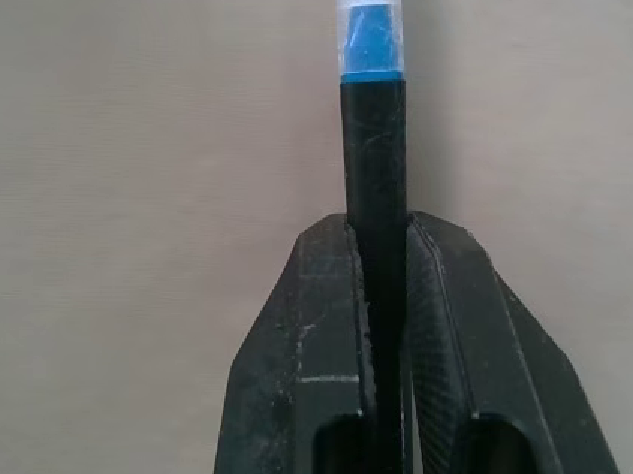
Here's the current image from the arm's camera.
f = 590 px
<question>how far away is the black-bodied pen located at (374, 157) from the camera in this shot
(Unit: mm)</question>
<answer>88 millimeters or so.</answer>
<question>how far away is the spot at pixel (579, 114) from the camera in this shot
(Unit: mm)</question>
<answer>99 millimeters or so.</answer>
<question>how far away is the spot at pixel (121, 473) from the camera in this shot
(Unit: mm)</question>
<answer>102 millimeters or so.</answer>
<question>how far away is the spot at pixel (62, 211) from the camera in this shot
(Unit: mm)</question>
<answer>100 millimeters or so.</answer>
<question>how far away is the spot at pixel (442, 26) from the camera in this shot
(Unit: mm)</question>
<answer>98 millimeters or so.</answer>
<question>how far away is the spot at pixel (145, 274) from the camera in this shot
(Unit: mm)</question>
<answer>101 millimeters or so.</answer>
